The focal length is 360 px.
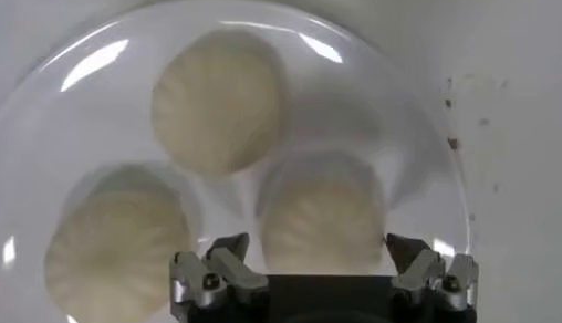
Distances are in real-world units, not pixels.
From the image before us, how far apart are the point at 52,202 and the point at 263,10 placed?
6.91 inches

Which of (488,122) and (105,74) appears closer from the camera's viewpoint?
(105,74)

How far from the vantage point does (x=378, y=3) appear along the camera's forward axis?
9.76 inches

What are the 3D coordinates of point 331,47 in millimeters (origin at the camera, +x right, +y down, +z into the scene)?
(33, -74, 231)

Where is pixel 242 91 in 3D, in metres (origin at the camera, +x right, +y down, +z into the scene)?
(-0.024, -0.045, 0.231)

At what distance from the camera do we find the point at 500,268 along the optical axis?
25.3cm

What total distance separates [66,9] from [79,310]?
0.615 feet

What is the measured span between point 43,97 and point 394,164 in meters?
0.222

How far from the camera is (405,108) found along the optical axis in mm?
240

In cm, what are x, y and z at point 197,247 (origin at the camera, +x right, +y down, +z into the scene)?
(-5.4, 5.5, 23.9)

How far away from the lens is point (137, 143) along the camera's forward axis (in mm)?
234

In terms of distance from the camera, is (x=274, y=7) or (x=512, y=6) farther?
(x=512, y=6)

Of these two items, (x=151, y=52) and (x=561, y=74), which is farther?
(x=561, y=74)

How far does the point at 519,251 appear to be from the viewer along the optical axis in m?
0.254

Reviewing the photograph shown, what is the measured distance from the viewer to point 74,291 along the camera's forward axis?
216mm

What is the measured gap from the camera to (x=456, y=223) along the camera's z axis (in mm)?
248

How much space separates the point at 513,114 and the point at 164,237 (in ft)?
0.838

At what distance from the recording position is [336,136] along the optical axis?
243mm

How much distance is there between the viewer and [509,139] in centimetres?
25.3

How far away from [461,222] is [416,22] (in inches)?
5.72

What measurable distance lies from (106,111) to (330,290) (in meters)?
0.172
